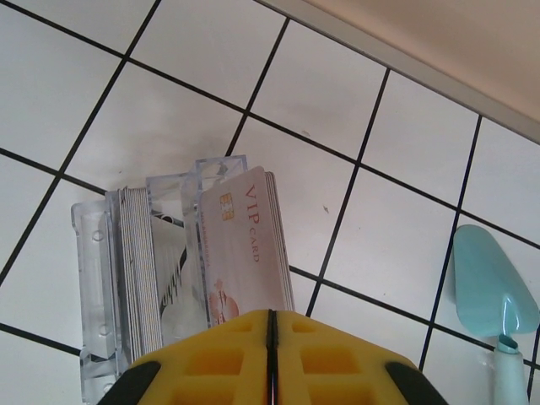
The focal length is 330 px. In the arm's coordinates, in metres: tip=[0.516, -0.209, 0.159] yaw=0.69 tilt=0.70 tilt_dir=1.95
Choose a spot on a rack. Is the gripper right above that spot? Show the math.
Rack: pixel (101, 278)
Going straight down, the gripper lands at: (245, 309)
Error right in the picture ≈ -0.078 m
Error up in the picture ≈ 0.010 m
Picture right, in the arm's axes = (cos(yaw), sin(yaw)) = (cos(0.69), sin(0.69)) = (0.771, 0.637)
Picture up, in the arm's axes = (-sin(yaw), cos(yaw)) = (-0.637, 0.771)
Move = error right * picture right + error up * picture up = -0.078 * (0.771, 0.637) + 0.010 * (-0.637, 0.771) = (-0.067, -0.042) m
Target = tip + move = (0.516, -0.209) + (-0.067, -0.042) = (0.449, -0.251) m
Distance to move = sqrt((-0.067)^2 + (-0.042)^2) = 0.079 m
Lined up (within 0.02 m)? 0.079 >= 0.02, so no
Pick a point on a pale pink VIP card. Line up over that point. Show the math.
Pale pink VIP card: pixel (240, 245)
Going straight down, the gripper lands at: (245, 309)
Error right in the picture ≈ -0.002 m
Error up in the picture ≈ 0.026 m
Picture right, in the arm's axes = (cos(yaw), sin(yaw)) = (cos(0.69), sin(0.69)) = (0.771, 0.637)
Picture up, in the arm's axes = (-sin(yaw), cos(yaw)) = (-0.637, 0.771)
Move = error right * picture right + error up * picture up = -0.002 * (0.771, 0.637) + 0.026 * (-0.637, 0.771) = (-0.018, 0.019) m
Target = tip + move = (0.516, -0.209) + (-0.018, 0.019) = (0.498, -0.190) m
Distance to move = sqrt((-0.018)^2 + 0.019^2) = 0.026 m
Lined up already (within 0.02 m)? 0.026 >= 0.02, so no
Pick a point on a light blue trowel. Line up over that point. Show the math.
Light blue trowel: pixel (489, 283)
Going straight down, the gripper lands at: (245, 309)
Error right in the picture ≈ 0.208 m
Error up in the picture ≈ 0.006 m
Picture right, in the arm's axes = (cos(yaw), sin(yaw)) = (cos(0.69), sin(0.69)) = (0.771, 0.637)
Picture up, in the arm's axes = (-sin(yaw), cos(yaw)) = (-0.637, 0.771)
Move = error right * picture right + error up * picture up = 0.208 * (0.771, 0.637) + 0.006 * (-0.637, 0.771) = (0.157, 0.137) m
Target = tip + move = (0.516, -0.209) + (0.157, 0.137) = (0.673, -0.072) m
Distance to move = sqrt(0.157^2 + 0.137^2) = 0.208 m
Lined up already (within 0.02 m)? 0.208 >= 0.02, so no
